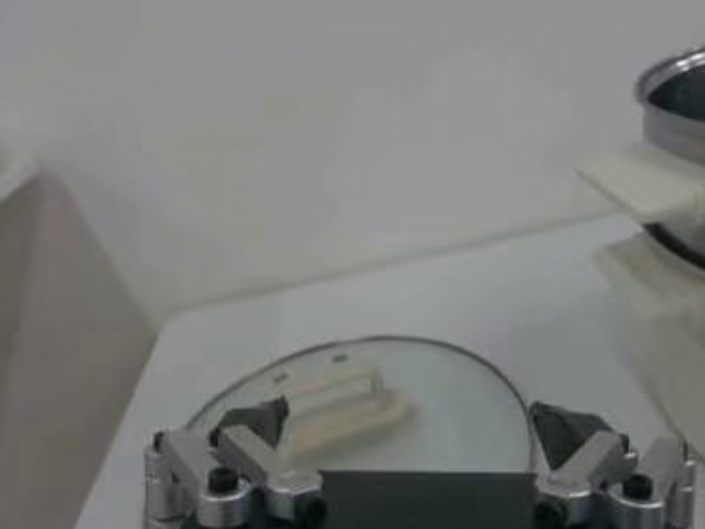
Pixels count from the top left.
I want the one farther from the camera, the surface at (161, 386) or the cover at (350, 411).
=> surface at (161, 386)
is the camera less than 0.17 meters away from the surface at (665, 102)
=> no
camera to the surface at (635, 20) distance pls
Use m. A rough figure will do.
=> 0.60
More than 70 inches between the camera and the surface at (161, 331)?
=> no
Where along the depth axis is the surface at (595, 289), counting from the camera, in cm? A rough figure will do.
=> 57
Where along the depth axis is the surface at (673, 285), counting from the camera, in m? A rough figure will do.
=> 0.32
